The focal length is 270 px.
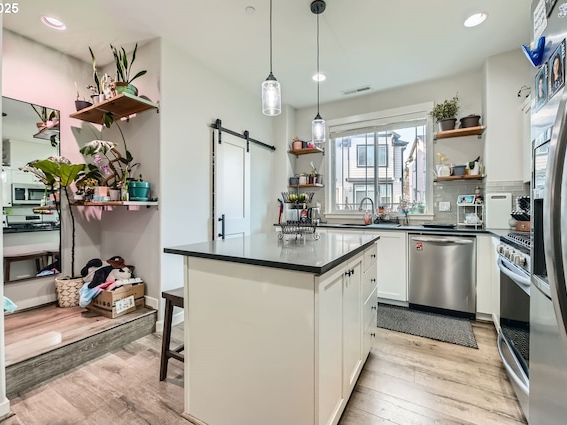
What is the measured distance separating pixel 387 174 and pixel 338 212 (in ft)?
3.16

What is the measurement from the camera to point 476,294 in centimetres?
280

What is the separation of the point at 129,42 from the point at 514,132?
4194 millimetres

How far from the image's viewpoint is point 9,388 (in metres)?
1.81

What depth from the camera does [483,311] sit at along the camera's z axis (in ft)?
9.10

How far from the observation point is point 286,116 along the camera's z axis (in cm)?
447

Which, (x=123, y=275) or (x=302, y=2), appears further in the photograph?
(x=123, y=275)

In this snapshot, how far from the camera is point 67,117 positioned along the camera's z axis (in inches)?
121

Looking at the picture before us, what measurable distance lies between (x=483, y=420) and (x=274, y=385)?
126cm

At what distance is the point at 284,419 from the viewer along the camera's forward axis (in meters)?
1.27

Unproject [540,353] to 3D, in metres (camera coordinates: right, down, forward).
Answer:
(1.03, 0.56, 1.03)

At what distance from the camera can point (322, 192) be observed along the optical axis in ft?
14.9

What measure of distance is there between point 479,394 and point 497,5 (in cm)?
302

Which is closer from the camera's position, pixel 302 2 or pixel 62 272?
pixel 302 2

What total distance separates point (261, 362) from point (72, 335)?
1851mm

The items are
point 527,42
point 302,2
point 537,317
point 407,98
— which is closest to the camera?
point 537,317

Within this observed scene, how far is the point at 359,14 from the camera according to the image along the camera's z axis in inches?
91.4

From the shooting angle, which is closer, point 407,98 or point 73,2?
point 73,2

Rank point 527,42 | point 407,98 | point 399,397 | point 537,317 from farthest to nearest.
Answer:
point 407,98, point 527,42, point 399,397, point 537,317

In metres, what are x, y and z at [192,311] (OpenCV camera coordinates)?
(-0.52, 0.57, 1.56)

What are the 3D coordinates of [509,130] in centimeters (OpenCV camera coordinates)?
(249, -90, 285)

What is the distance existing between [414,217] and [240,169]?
2.56 meters

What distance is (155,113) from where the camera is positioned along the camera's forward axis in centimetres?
278
